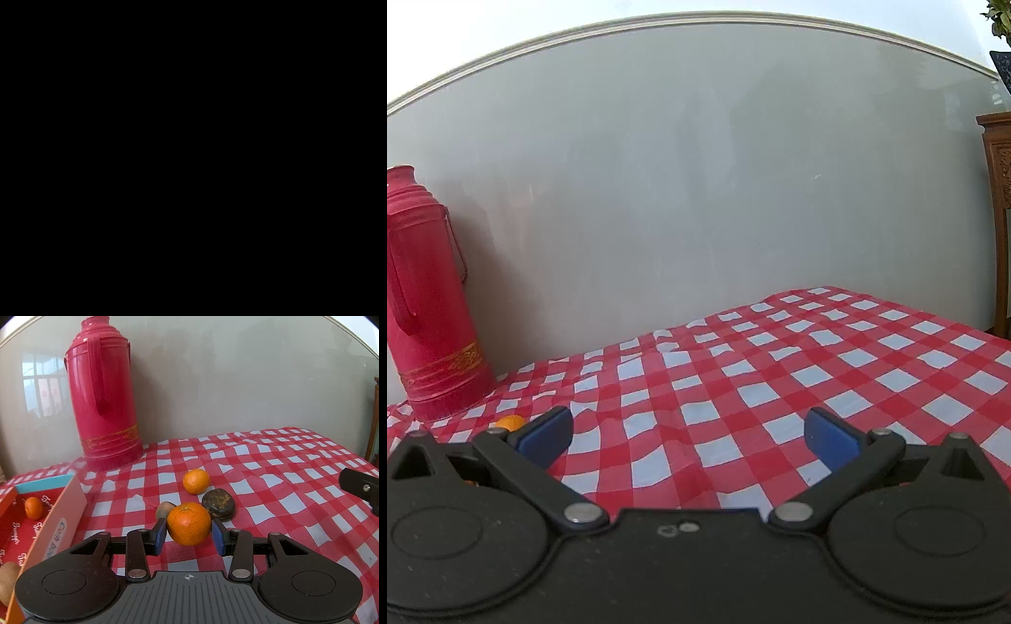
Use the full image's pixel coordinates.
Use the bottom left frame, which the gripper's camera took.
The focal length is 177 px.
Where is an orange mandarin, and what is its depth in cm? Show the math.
Pixel: (189, 523)
Endpoints: (182, 503), (196, 545)
Apparent size = sqrt((196 - 182)^2 + (545 - 503)^2) = 44 px
Actual size ≈ 3.5 cm
Depth = focal length * actual size / apparent size = 177 * 3.5 / 44 = 14.1 cm
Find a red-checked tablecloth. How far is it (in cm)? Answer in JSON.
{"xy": [272, 482], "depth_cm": 26.4}
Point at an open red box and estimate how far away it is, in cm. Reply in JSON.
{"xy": [59, 529], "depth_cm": 16.3}
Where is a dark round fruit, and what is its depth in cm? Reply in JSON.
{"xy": [218, 504], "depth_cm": 20.6}
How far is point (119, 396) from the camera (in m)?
0.31
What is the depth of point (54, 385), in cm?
34.8
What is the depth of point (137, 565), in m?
0.07
